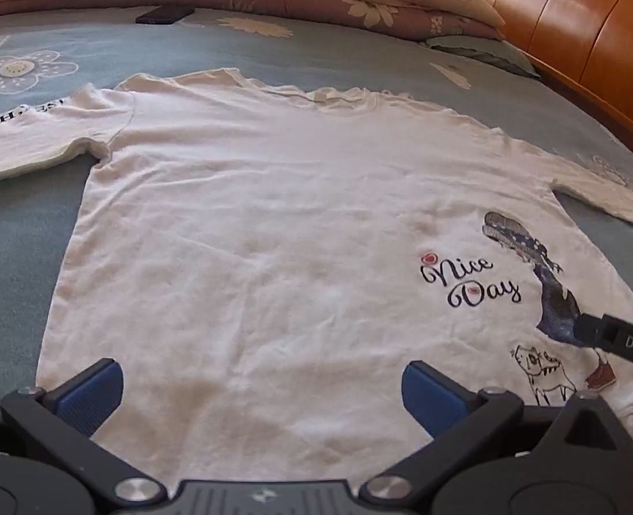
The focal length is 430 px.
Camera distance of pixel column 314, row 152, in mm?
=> 383 mm
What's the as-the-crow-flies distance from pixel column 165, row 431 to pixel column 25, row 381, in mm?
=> 73 mm
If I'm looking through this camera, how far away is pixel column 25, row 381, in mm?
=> 159 mm
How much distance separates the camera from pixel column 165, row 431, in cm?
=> 16.4 cm
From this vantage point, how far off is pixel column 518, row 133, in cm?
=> 60.4 cm
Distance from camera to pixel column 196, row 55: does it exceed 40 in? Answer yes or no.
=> no
